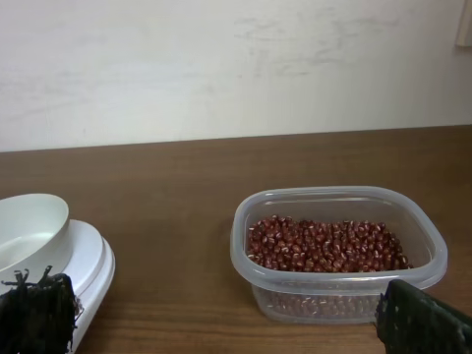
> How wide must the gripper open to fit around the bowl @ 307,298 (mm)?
157mm
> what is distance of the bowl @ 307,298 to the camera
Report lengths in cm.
23.9cm
